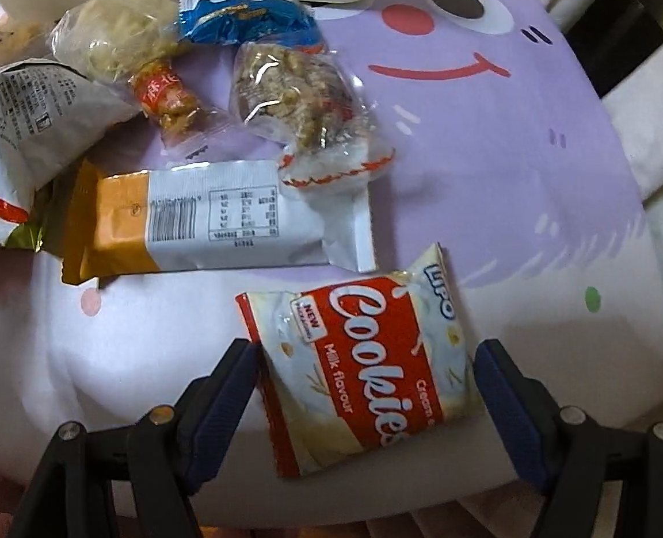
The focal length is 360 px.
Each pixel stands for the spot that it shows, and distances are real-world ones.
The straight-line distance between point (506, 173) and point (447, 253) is 56 mm.
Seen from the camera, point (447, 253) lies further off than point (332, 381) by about 27 mm.
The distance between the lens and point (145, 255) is 128 mm.
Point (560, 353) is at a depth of 136 mm.
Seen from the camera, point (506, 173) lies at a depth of 154 mm.
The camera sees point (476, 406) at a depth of 128 mm.
